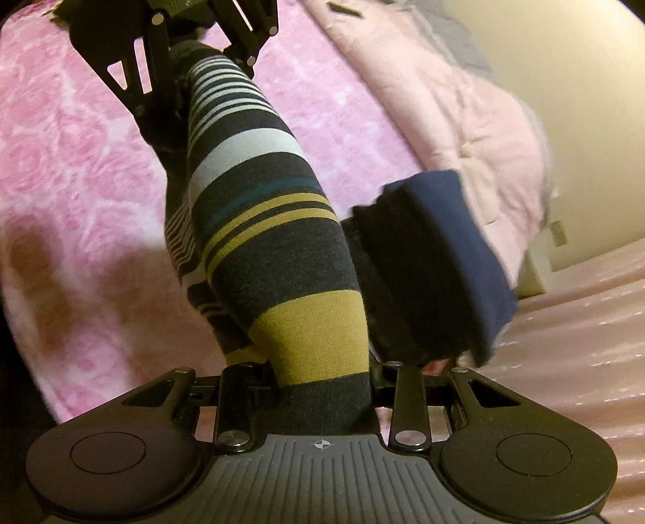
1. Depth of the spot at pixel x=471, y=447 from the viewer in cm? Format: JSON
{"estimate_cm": 5.0}
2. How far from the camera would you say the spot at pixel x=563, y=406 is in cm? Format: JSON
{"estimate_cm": 78.4}
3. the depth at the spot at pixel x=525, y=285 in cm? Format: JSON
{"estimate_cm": 161.7}
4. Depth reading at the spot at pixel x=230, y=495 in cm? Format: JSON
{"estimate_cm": 4.1}
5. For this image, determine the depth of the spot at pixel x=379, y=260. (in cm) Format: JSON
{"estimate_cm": 51.2}
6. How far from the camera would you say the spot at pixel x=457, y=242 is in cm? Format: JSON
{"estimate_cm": 40.7}
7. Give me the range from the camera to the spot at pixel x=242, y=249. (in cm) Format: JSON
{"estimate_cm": 8.9}
